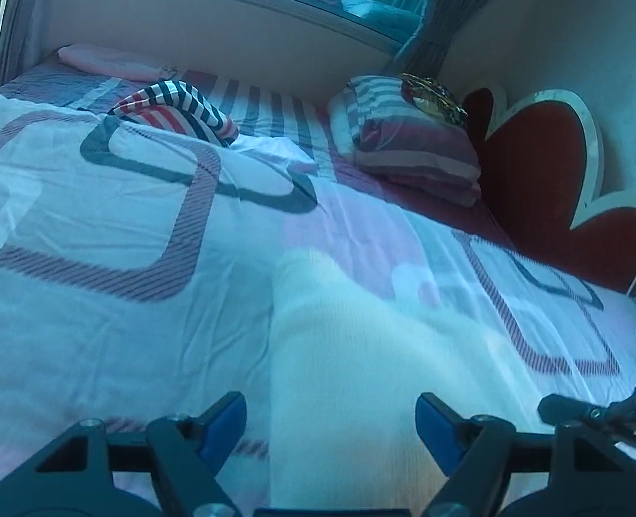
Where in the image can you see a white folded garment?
(343, 328)

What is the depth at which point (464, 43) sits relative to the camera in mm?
1683

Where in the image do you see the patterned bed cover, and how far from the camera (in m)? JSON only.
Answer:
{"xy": [75, 263], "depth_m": 0.228}

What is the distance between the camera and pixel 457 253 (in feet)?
1.52

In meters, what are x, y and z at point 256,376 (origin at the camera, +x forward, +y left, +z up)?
(0.222, 0.036, -0.067)

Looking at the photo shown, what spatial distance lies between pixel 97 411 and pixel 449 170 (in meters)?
1.33

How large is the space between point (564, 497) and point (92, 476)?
3.59 inches

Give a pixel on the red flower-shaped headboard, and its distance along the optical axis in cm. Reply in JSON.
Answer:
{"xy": [546, 167], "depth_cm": 126.1}

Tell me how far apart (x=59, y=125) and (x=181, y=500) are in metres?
0.43

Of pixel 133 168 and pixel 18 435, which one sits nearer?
pixel 18 435

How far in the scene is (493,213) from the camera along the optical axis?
4.869 feet

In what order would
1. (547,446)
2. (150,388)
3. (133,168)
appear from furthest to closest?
(133,168)
(150,388)
(547,446)

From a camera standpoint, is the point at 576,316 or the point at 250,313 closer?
the point at 250,313

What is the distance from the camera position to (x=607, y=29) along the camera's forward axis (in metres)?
1.11

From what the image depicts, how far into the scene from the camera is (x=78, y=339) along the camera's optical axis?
0.19 meters

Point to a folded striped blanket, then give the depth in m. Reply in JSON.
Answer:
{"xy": [407, 140], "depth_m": 1.291}

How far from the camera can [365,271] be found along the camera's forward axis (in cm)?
35.0

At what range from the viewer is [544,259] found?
1.19 m

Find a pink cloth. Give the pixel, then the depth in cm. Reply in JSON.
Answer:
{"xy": [102, 62], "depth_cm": 127.3}

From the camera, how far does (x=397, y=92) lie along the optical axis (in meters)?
1.44

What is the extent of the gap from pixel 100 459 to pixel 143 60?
5.912 feet

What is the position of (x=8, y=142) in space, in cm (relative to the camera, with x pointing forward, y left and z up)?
(29.5, 30.5, 12.6)
